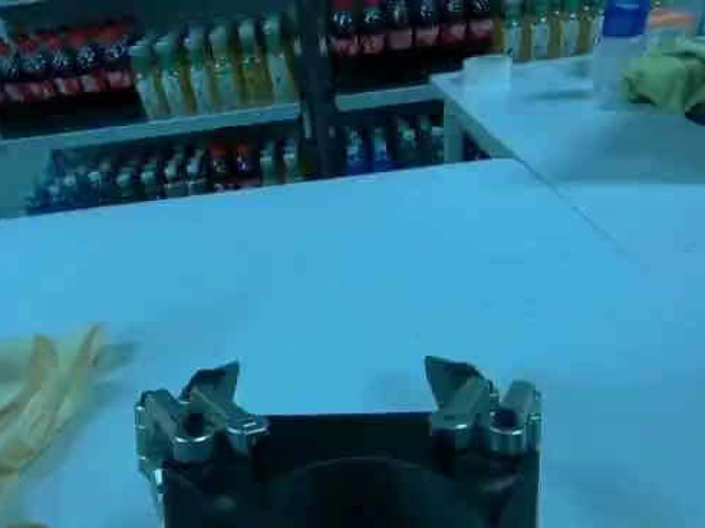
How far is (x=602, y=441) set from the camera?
0.929ft

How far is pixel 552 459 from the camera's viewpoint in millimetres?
269

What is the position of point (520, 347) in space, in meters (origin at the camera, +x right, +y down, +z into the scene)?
(0.122, 0.061, 0.353)

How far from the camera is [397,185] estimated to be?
61.1 cm

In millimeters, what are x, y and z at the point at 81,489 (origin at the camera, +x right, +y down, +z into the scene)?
(-164, 136, 272)

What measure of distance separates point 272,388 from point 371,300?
0.120 metres

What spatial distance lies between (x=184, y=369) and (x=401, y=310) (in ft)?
0.583

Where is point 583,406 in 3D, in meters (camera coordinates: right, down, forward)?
(0.146, 0.090, 0.307)

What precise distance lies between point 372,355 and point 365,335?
2.3cm

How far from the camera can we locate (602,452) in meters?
0.277

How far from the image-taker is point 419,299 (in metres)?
0.406

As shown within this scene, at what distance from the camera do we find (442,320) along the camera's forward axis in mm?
380

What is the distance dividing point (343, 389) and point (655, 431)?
0.191m

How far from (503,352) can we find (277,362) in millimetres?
164

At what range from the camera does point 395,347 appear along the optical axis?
1.175ft

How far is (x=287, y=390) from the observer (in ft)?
1.066

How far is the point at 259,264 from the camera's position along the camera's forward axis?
1.520 feet
